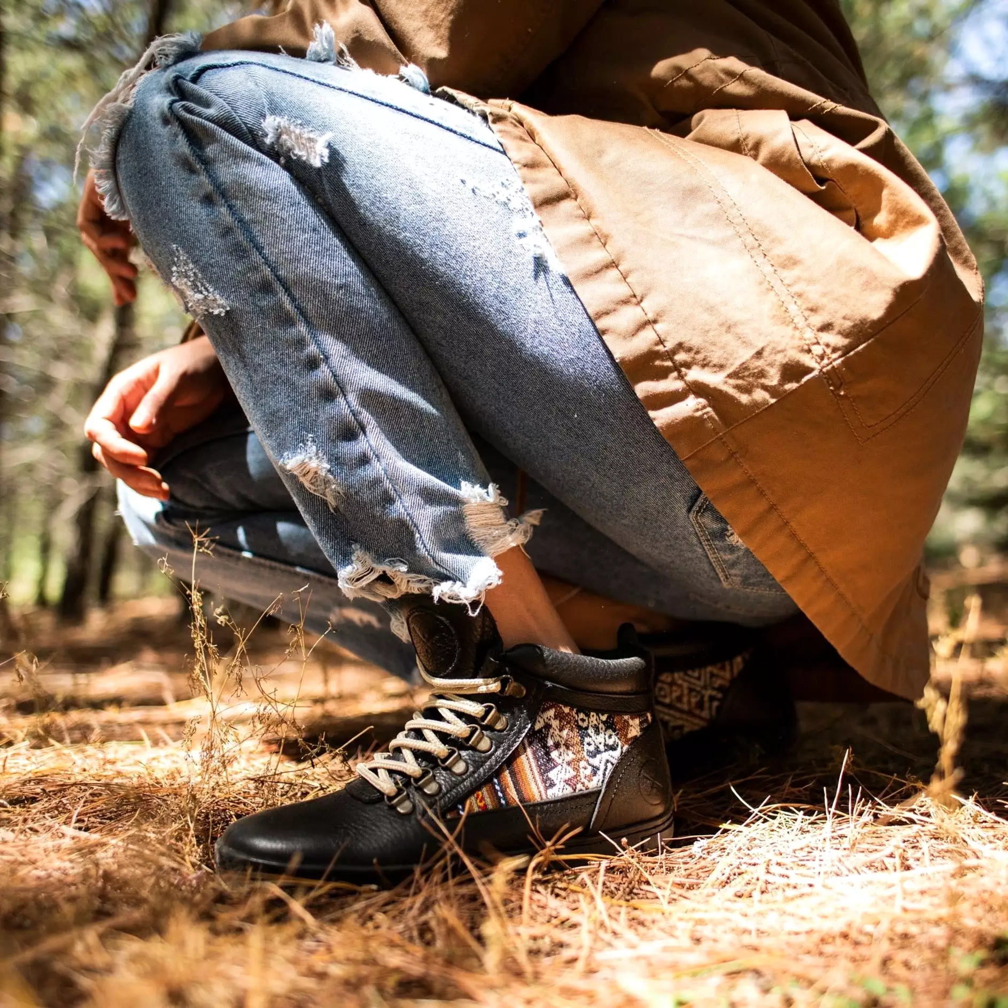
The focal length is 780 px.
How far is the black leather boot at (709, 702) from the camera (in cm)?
147.6
